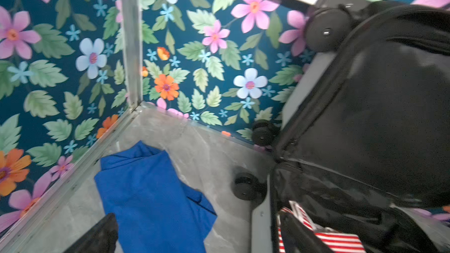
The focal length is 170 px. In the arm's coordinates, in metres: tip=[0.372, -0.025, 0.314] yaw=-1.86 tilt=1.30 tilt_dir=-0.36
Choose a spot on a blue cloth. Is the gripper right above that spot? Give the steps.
Blue cloth: pixel (152, 208)
Spot straight below the gripper: below the image
Gap right in the image ≈ -0.035 m
Gap up in the image ≈ 0.120 m
Image right, in the arm's axes = (cos(yaw), sin(yaw)) = (cos(-1.86), sin(-1.86)) = (-0.285, -0.958)
Image up, in the arm's axes = (-sin(yaw), cos(yaw)) = (0.958, -0.285)
Move = gap right * image right + gap up * image up = -0.035 * (-0.285, -0.958) + 0.120 * (0.958, -0.285) = (0.125, -0.001) m
Goal = tip + move = (0.372, -0.025) + (0.125, -0.001) = (0.497, -0.026) m
Distance to move = sqrt(0.125^2 + (-0.001)^2) = 0.125 m
Lined up (within 0.02 m)? 0.125 >= 0.02, so no
